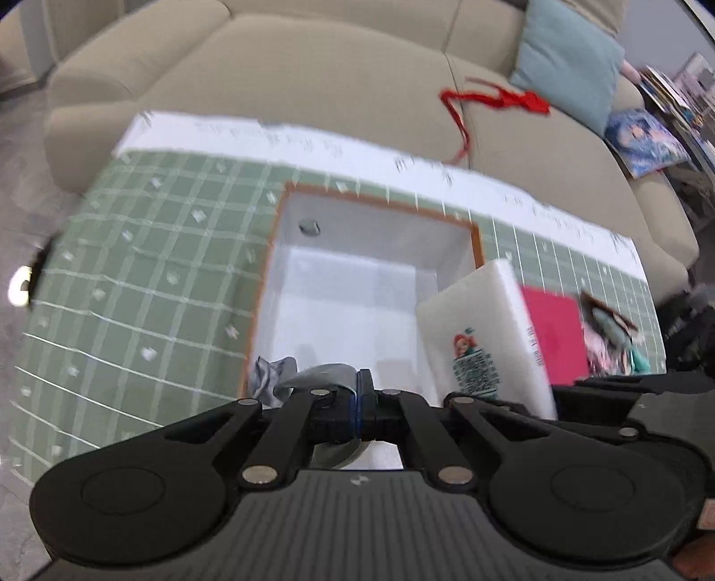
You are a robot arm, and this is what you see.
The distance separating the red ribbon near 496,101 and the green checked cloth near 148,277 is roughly 33 in.
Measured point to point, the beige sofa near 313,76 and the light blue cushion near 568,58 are 34 in apart.
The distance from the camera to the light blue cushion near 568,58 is 29 in.
